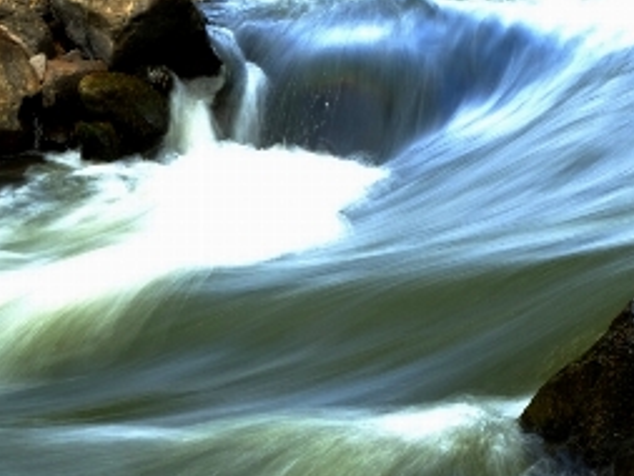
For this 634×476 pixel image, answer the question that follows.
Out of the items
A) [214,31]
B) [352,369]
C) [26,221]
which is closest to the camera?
[352,369]

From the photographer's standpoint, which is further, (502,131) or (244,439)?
(502,131)

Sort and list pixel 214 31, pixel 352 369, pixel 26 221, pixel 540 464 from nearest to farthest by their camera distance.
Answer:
pixel 540 464, pixel 352 369, pixel 26 221, pixel 214 31

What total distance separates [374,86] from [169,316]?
3345 mm

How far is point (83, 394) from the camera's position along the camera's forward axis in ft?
22.6

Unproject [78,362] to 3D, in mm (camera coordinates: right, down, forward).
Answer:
(-1003, 522, 7257)

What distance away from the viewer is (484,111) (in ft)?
34.1

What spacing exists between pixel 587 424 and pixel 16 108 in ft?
17.3

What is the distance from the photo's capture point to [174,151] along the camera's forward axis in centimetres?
999

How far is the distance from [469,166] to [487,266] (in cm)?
223

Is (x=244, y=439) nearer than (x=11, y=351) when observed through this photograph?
Yes

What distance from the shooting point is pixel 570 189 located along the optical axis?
29.3 feet

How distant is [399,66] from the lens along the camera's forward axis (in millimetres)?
10690

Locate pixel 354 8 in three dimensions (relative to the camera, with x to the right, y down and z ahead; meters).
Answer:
(0.24, -1.49, 11.30)

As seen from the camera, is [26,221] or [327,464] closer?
[327,464]

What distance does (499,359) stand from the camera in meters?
6.41

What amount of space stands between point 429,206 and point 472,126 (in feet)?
4.36

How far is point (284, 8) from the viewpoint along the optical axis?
11.3 meters

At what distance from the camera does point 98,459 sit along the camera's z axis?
613cm

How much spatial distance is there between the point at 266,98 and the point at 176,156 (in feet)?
2.49

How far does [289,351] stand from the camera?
709 centimetres

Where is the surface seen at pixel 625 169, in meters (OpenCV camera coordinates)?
(1.62, -0.36, 9.13)

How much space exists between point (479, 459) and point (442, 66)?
5.52m
